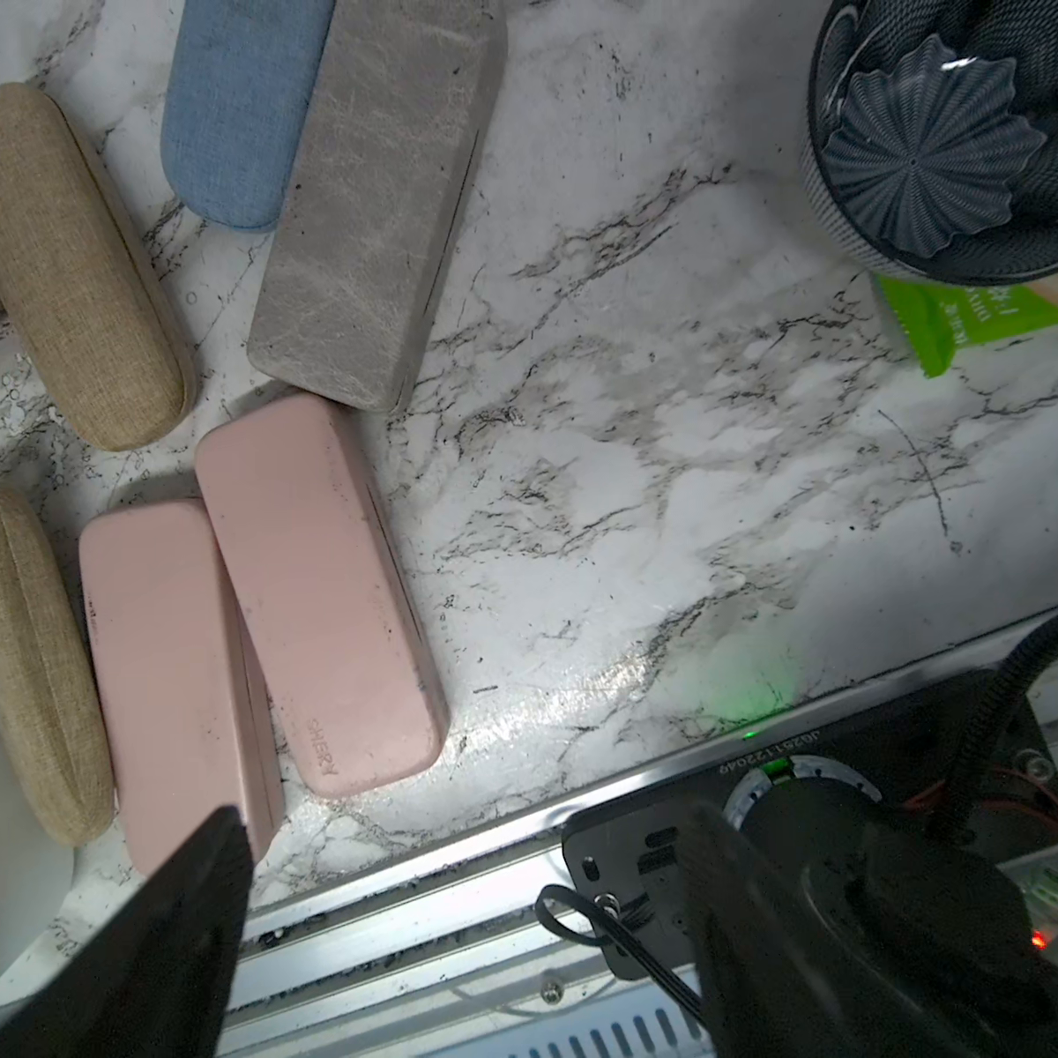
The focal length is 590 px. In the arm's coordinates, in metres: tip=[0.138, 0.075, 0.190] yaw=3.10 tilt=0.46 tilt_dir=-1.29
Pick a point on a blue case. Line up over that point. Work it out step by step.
Blue case: pixel (248, 49)
Spot straight below the gripper: (530, 624)
Gap right in the image ≈ -0.116 m
Gap up in the image ≈ 0.225 m
Image right, in the arm's axes = (cos(yaw), sin(yaw)) = (cos(3.10), sin(3.10)) = (-0.999, 0.042)
Image up, in the arm's axes = (-sin(yaw), cos(yaw)) = (-0.042, -0.999)
Move = gap right × image right + gap up × image up = -0.116 × (-0.999, 0.042) + 0.225 × (-0.042, -0.999) = (0.106, -0.230) m
New position = tip + move = (0.138, 0.075) + (0.106, -0.230) = (0.244, -0.155) m
Length of the move = √(0.106² + (-0.230)²) = 0.253 m
Lined up before moving (within 0.02 m)? 0.253 ≥ 0.02, so no
